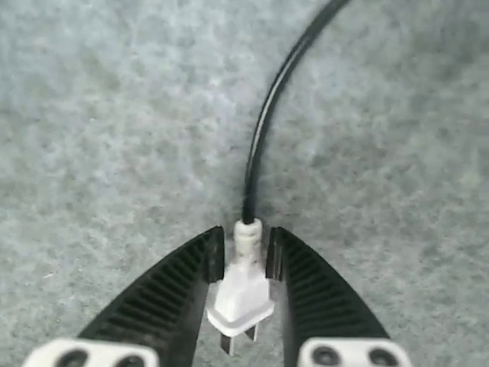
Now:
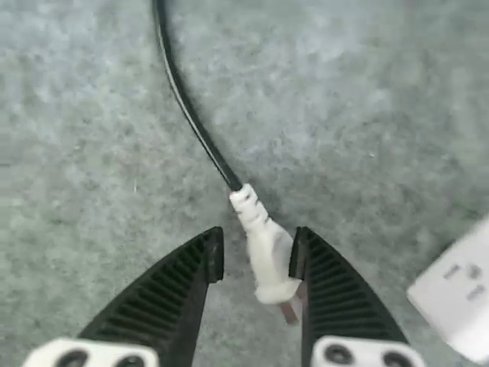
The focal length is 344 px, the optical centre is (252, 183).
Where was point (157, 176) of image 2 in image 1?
[314, 223]
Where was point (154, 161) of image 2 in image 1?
[312, 210]
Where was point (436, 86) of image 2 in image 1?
out of view
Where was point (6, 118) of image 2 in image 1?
[176, 182]
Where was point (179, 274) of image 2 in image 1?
on the gripper
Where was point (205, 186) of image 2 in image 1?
[362, 229]
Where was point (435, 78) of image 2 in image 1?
out of view
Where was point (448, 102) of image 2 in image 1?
out of view
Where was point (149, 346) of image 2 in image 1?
on the gripper
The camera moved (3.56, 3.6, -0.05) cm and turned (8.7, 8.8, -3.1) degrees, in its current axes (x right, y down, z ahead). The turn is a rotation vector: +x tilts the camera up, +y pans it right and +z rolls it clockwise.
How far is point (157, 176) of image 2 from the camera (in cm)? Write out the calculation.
Same point in image 1: (314, 223)
Lens distortion: small
Corrected for the turn = (314, 223) rotated by (-8.7, -8.8, 3.1) degrees = (258, 278)
Parallax in y = 278 − 176 = 102 px
Pixels from centre = 278 − 183 = 95 px
Depth = (focal length × move down − pixels from centre × move ahead) / parallax = (344 × 3.6 − 95 × (-0.05)) / 102 = (1238.4 − (-4.75)) / 102 = 1243.15 / 102 = 12.2 cm
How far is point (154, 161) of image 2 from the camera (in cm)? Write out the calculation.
Same point in image 1: (312, 210)
Lens distortion: small
Corrected for the turn = (312, 210) rotated by (-8.7, -8.8, 3.1) degrees = (256, 265)
Parallax in y = 265 − 161 = 104 px
Pixels from centre = 265 − 183 = 82 px
Depth = (focal length × move down − pixels from centre × move ahead) / parallax = (344 × 3.6 − 82 × (-0.05)) / 104 = (1238.4 − (-4.1)) / 104 = 1242.5 / 104 = 11.9 cm
